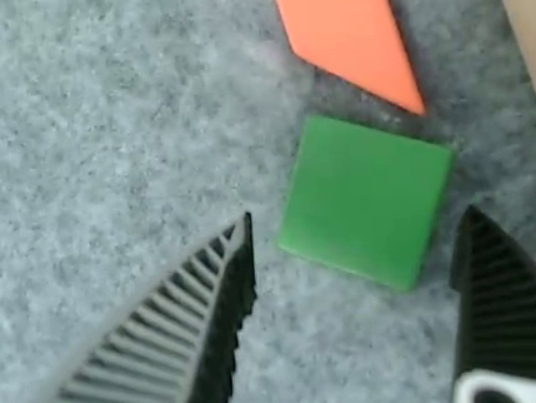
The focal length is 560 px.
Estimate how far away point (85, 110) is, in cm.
16.2
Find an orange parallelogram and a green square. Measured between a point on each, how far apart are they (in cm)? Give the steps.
Orange parallelogram: pixel (335, 11), depth ≈ 13.5 cm
Green square: pixel (366, 189), depth ≈ 13.4 cm
Offset in the image plane ≈ 4.3 cm
Depth offset = 13.5 − 13.4 = 0.1 cm
Total distance = √(offset in the image plane² + depth offset²) = √(4.3² + 0.1²) = 4.3 cm
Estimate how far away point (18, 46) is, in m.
0.17
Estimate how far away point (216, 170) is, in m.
0.15
